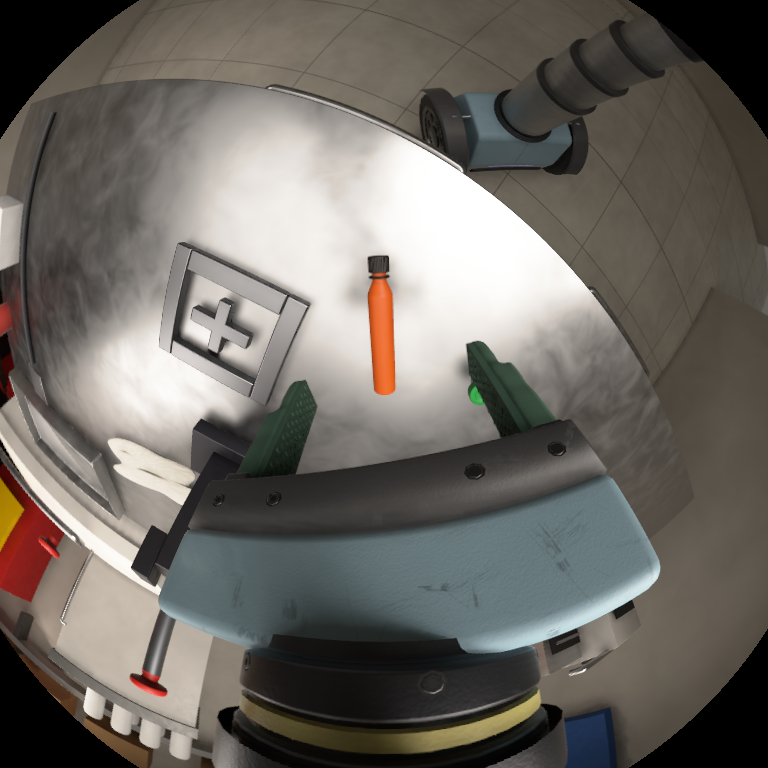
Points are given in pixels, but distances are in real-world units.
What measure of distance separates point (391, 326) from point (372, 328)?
0.055ft

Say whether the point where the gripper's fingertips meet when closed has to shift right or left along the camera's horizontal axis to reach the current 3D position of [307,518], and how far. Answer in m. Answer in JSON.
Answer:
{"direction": "left", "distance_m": 0.019}

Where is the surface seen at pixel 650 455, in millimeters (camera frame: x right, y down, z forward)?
(569, 153, 374)

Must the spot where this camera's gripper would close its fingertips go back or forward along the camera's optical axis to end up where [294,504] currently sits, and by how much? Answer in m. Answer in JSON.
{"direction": "back", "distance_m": 0.092}

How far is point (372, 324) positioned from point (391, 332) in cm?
1.8

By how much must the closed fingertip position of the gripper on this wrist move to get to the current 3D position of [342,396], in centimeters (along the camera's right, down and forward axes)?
(-4.7, 1.8, 14.3)

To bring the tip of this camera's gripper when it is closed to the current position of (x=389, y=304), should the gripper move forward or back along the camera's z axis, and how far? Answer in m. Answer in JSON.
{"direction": "forward", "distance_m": 0.073}

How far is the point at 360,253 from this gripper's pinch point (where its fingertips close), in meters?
0.130

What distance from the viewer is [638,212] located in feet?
2.632

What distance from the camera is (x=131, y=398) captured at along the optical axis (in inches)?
11.94

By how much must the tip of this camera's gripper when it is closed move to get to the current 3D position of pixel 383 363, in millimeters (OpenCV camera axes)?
(-2, -15, 98)

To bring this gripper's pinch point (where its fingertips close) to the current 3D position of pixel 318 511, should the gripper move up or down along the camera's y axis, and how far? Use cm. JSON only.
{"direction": "down", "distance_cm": 3.4}

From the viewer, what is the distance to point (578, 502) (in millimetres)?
40

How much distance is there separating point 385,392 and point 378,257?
0.126 metres

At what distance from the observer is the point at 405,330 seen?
0.843 ft

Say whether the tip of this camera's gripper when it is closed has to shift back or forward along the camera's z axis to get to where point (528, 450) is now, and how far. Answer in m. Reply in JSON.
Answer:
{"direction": "back", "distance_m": 0.096}

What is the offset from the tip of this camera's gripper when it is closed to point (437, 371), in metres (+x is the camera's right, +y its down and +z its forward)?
(0.053, -0.009, 0.127)

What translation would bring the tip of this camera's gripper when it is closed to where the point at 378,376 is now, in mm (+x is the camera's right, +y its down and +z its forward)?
(-7, -3, 106)

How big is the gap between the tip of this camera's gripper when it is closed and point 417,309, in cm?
11.7

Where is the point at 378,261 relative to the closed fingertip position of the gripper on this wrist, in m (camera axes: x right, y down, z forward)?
(-0.006, -0.094, 0.053)
